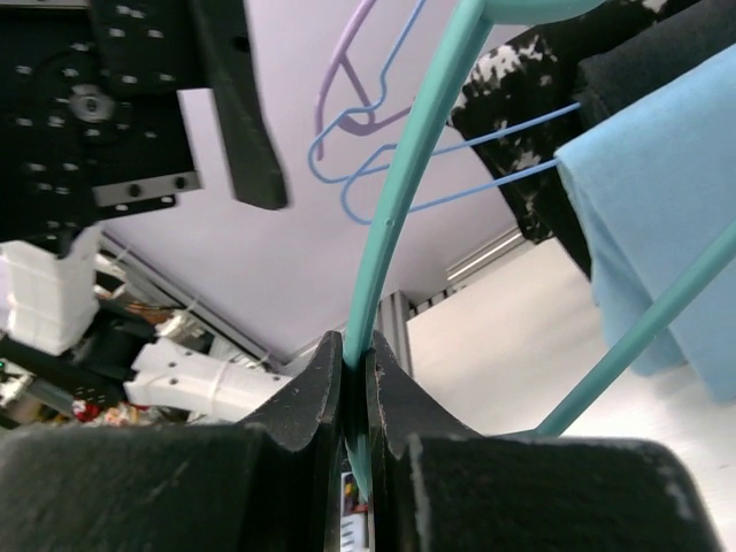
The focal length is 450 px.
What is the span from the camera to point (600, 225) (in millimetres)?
305

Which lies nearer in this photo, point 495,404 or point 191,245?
point 495,404

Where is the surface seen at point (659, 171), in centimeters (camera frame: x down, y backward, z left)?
(-6.3, -26.1, -17.1)

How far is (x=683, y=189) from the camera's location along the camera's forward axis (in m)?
0.26

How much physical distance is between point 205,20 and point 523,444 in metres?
0.20

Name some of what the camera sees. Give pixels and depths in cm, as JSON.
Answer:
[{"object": "black garment", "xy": [644, 58], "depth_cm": 28.3}]

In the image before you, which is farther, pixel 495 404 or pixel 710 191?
pixel 495 404

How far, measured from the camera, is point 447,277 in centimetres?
74.1

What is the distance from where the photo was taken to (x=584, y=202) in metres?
0.29

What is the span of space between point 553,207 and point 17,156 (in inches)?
14.09

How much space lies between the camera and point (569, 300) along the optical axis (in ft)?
1.81

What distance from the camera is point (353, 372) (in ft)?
0.37

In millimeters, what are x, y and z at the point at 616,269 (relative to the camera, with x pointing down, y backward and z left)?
(-7, -319, -178)

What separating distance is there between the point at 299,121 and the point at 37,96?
0.47 m

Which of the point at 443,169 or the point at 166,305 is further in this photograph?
the point at 166,305

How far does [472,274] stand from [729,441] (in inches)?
15.99

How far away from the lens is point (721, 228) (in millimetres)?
276

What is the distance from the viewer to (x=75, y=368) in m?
0.41
